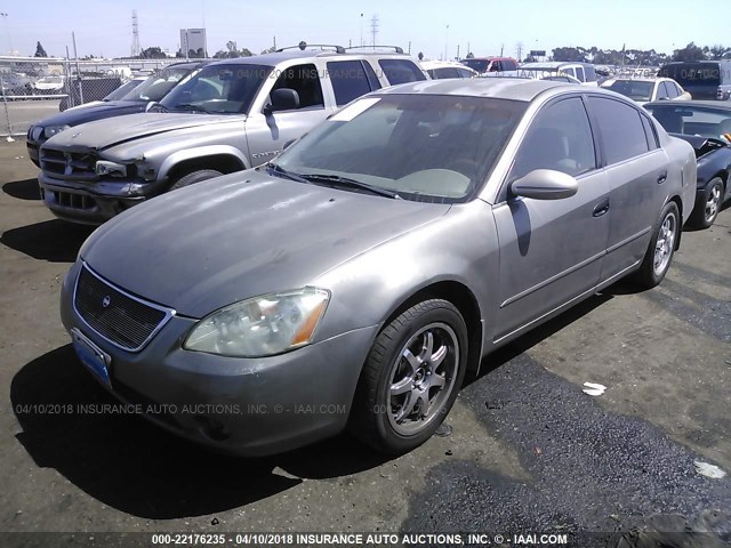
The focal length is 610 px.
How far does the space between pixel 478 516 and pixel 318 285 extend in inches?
46.9

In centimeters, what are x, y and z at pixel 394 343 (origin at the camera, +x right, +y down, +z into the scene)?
(13, 30, 263)

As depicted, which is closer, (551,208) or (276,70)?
(551,208)

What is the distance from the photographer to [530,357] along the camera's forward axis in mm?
3988

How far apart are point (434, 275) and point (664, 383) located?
1902 millimetres

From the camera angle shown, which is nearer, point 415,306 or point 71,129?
point 415,306

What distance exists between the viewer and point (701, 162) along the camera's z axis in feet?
23.5

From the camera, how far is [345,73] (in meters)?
7.12

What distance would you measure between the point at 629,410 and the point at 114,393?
8.88 feet

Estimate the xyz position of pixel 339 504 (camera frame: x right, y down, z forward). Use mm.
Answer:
(-111, 993, 2615)

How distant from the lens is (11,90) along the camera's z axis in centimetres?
1798

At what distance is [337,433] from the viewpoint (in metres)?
2.64

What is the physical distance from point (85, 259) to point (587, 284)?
3.05 meters

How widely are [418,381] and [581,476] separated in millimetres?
871

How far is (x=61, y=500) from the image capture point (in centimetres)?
257

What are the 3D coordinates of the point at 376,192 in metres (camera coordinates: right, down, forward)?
(0.06, -0.45, 3.32)

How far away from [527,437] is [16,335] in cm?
333

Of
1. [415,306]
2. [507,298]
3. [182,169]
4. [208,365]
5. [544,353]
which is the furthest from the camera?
[182,169]

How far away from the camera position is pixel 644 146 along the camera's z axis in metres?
4.63

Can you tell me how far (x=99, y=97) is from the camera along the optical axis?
15539mm

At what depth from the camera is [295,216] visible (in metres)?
3.06

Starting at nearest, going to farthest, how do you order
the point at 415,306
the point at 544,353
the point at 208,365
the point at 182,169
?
1. the point at 208,365
2. the point at 415,306
3. the point at 544,353
4. the point at 182,169

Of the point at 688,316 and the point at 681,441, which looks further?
the point at 688,316
